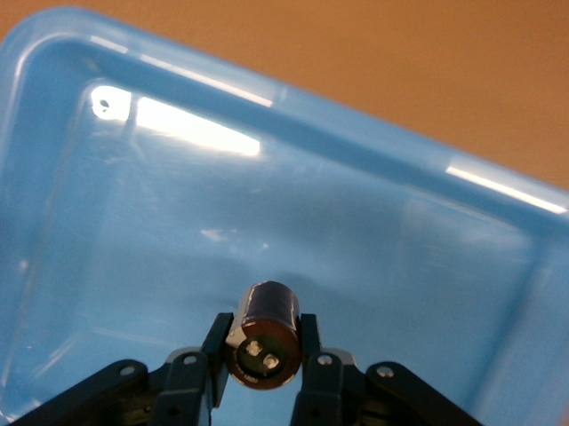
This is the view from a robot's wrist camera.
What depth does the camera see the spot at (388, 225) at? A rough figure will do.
approx. 202 mm

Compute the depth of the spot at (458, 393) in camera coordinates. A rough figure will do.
approx. 220 mm

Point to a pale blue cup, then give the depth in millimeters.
can't see any pale blue cup

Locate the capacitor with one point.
(264, 335)

